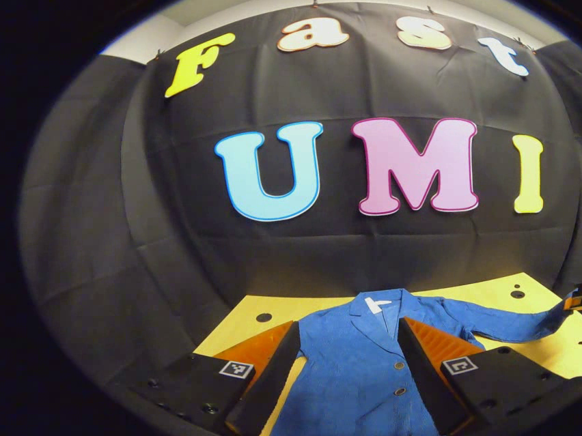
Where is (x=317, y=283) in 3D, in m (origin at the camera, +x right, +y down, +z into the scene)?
(0.086, 0.255, 0.714)

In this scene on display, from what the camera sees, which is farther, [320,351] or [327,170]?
[327,170]

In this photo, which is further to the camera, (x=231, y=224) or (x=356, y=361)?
(x=231, y=224)

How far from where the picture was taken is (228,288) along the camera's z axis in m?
0.835

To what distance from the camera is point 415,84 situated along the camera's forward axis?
1.424ft

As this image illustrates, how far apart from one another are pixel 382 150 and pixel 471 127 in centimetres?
29.1

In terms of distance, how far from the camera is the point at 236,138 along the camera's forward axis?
23.93 inches

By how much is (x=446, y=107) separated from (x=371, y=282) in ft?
2.232

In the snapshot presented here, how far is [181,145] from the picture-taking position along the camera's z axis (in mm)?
674

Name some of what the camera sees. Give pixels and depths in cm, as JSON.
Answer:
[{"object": "jacket", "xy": [354, 380], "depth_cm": 31.4}]

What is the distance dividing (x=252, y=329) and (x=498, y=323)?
2.316ft

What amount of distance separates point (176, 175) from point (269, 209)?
397mm

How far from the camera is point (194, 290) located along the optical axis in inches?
32.92

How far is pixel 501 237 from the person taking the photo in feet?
1.546

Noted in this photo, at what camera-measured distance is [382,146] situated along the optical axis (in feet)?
1.672

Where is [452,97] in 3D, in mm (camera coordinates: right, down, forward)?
(427, -416, 406)

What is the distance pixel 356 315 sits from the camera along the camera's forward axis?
0.538 metres

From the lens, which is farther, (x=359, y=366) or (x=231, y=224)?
(x=231, y=224)
